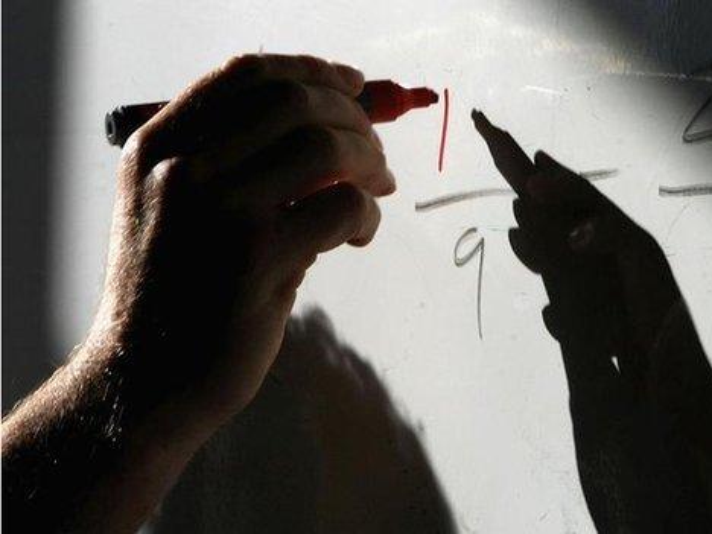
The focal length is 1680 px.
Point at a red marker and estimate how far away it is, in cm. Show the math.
Pixel: (370, 101)
Edges: (105, 122), (437, 95)
Size in pixels = √((437 − 105)² + (122 − 95)²) = 333 px
True size ≈ 12.5 cm
Distance from the camera = focal length × true size ÷ size in pixels = 1680 × 12.5 ÷ 333 = 63.1 cm
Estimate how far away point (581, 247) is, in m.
0.602
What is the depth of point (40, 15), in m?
0.809
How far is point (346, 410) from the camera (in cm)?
67.8
